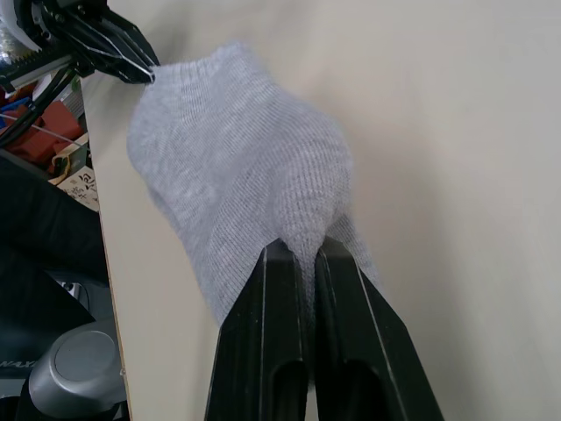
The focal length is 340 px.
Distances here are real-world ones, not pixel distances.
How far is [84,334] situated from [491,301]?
1.283 feet

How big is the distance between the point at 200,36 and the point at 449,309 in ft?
0.948

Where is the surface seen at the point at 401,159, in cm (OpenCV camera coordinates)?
(5.4, -2.2, 15.7)

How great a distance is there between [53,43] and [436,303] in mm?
269

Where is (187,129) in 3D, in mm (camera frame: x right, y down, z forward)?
(-43, -35, 154)

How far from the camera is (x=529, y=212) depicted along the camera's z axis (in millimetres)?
125

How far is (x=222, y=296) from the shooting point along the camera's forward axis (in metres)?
0.104

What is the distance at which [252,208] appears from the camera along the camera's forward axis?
4.22 inches

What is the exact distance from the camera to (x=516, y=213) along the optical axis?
4.98 inches

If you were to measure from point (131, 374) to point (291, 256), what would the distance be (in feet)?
0.508

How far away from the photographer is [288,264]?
0.238ft

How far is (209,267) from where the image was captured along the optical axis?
0.112 m

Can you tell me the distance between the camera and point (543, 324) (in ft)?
0.360

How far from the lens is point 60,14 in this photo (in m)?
0.205

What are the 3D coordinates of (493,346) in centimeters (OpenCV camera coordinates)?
(7.1, 4.7, 11.4)

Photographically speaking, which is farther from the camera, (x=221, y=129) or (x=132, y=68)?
(x=132, y=68)

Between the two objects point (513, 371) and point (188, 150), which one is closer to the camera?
point (513, 371)

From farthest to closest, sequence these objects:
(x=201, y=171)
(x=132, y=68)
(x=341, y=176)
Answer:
(x=132, y=68) → (x=201, y=171) → (x=341, y=176)

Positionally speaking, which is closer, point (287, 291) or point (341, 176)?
point (287, 291)

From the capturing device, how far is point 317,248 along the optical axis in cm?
7.9

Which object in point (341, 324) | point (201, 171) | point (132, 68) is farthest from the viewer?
point (132, 68)

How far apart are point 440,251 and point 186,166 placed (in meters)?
0.110

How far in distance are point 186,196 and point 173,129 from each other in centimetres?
3.7
